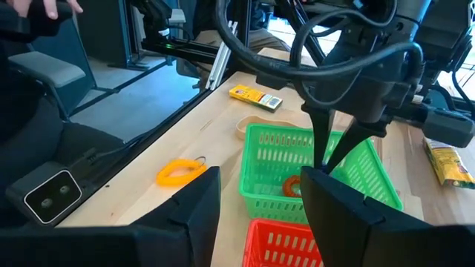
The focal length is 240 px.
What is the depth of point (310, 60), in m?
0.60
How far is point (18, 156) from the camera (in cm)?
50.6
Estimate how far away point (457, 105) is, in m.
0.45
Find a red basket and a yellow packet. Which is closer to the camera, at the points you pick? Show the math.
Red basket: at (280, 245), depth ≈ 20.9 cm
Yellow packet: at (454, 175), depth ≈ 30.3 cm
Depths: 20.9 < 30.3
Closer: red basket
